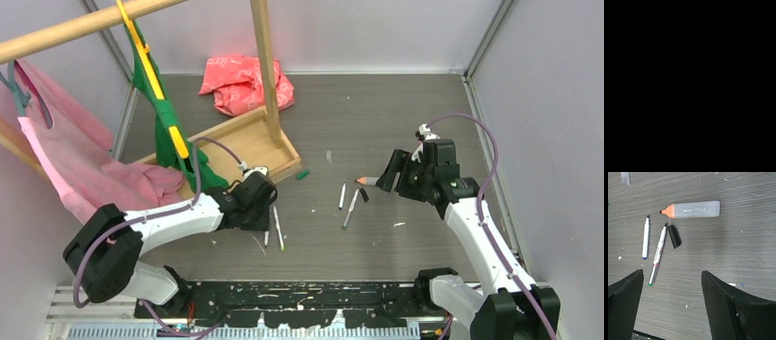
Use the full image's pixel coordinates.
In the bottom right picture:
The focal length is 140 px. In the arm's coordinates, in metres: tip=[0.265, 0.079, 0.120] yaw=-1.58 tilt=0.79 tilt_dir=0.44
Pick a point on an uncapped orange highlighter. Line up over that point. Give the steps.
Uncapped orange highlighter: at (693, 209)
Spot straight below the gripper: (697, 255)
Error right in the image: about -0.004 m
Error up in the image: about 0.077 m
Image right, in the arm's axes = (cos(yaw), sin(yaw)) = (cos(-1.58), sin(-1.58)) = (-0.009, -1.000)
Image up, in the arm's axes = (-sin(yaw), cos(yaw)) = (1.000, -0.009)
Move = error right * image right + error up * image up = -0.004 * (-0.009, -1.000) + 0.077 * (1.000, -0.009) = (0.077, 0.003) m
Target = tip + move = (0.265, 0.079) + (0.077, 0.003) = (0.342, 0.082) m
Length of the move = sqrt(0.077^2 + 0.003^2) = 0.077 m
Lined up before the move (within 0.02 m)? 0.077 >= 0.02, so no
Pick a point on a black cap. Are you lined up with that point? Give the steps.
Black cap: at (675, 236)
Spot straight below the gripper: (697, 255)
Error right in the image: about -0.039 m
Error up in the image: about 0.033 m
Image right, in the arm's axes = (cos(yaw), sin(yaw)) = (cos(-1.58), sin(-1.58)) = (-0.009, -1.000)
Image up, in the arm's axes = (-sin(yaw), cos(yaw)) = (1.000, -0.009)
Move = error right * image right + error up * image up = -0.039 * (-0.009, -1.000) + 0.033 * (1.000, -0.009) = (0.033, 0.039) m
Target = tip + move = (0.265, 0.079) + (0.033, 0.039) = (0.298, 0.118) m
Length of the move = sqrt(0.033^2 + 0.039^2) = 0.051 m
Lined up (within 0.02 m)? 0.051 >= 0.02, so no
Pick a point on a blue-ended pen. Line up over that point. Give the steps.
Blue-ended pen: at (645, 238)
Spot straight below the gripper: (697, 255)
Error right in the image: about -0.103 m
Error up in the image: about 0.029 m
Image right, in the arm's axes = (cos(yaw), sin(yaw)) = (cos(-1.58), sin(-1.58)) = (-0.009, -1.000)
Image up, in the arm's axes = (-sin(yaw), cos(yaw)) = (1.000, -0.009)
Move = error right * image right + error up * image up = -0.103 * (-0.009, -1.000) + 0.029 * (1.000, -0.009) = (0.030, 0.103) m
Target = tip + move = (0.265, 0.079) + (0.030, 0.103) = (0.295, 0.182) m
Length of the move = sqrt(0.030^2 + 0.103^2) = 0.107 m
Lined up before the move (within 0.02 m)? 0.107 >= 0.02, so no
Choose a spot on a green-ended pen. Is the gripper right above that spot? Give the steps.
Green-ended pen: at (657, 256)
Spot straight below the gripper: (697, 255)
Error right in the image: about -0.078 m
Error up in the image: about -0.006 m
Image right, in the arm's axes = (cos(yaw), sin(yaw)) = (cos(-1.58), sin(-1.58)) = (-0.009, -1.000)
Image up, in the arm's axes = (-sin(yaw), cos(yaw)) = (1.000, -0.009)
Move = error right * image right + error up * image up = -0.078 * (-0.009, -1.000) + (-0.006) * (1.000, -0.009) = (-0.005, 0.078) m
Target = tip + move = (0.265, 0.079) + (-0.005, 0.078) = (0.260, 0.157) m
Length of the move = sqrt((-0.005)^2 + 0.078^2) = 0.078 m
Lined up (within 0.02 m)? 0.078 >= 0.02, so no
